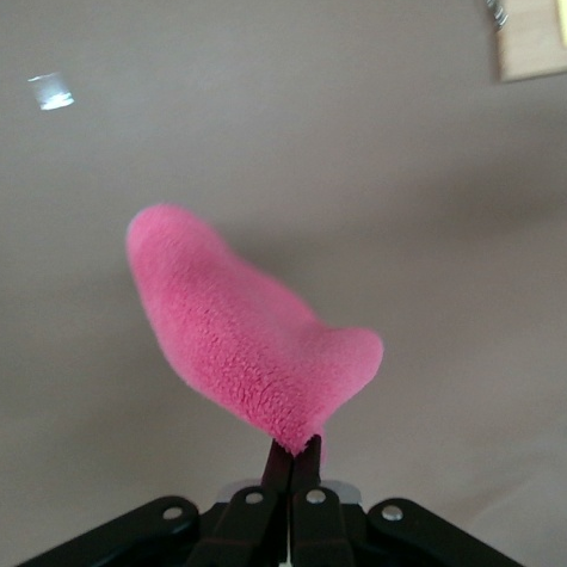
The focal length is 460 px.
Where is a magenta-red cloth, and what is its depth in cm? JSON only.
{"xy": [240, 337], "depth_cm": 15.0}
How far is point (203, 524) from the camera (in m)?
0.115
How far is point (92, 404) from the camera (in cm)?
54.9
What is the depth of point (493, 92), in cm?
58.0
